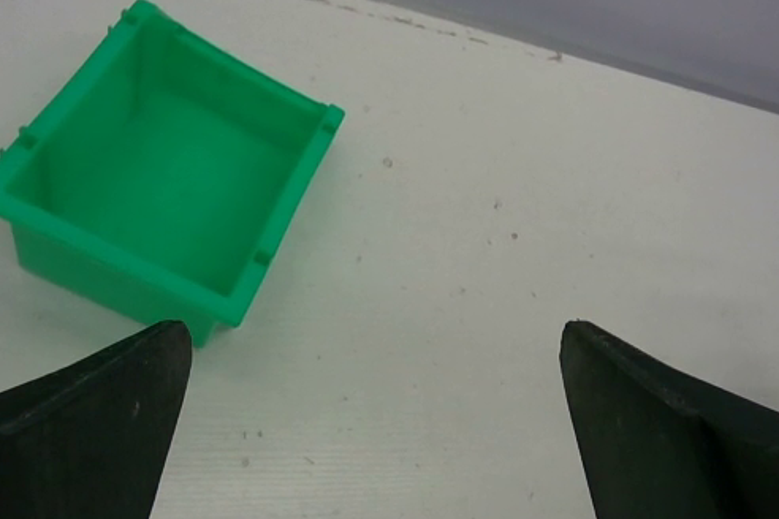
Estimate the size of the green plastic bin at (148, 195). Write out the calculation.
True size ~ 12.1 cm
Edge pixels: (43, 110), (279, 242)
Size in the image = sqrt((279 - 43)**2 + (242 - 110)**2) = 270 px
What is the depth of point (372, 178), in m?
0.436
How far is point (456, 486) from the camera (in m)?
0.364
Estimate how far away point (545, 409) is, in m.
0.413
